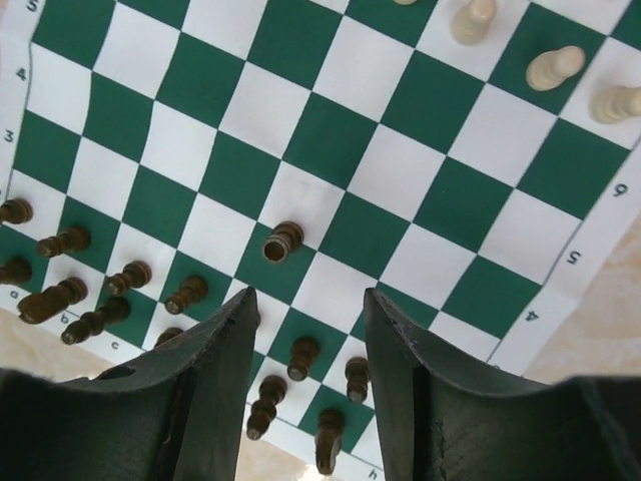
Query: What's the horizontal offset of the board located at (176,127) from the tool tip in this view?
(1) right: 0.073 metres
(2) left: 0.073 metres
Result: 2
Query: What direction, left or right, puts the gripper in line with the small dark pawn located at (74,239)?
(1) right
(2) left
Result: 2
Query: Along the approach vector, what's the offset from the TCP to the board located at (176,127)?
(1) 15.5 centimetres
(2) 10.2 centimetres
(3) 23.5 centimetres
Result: 2
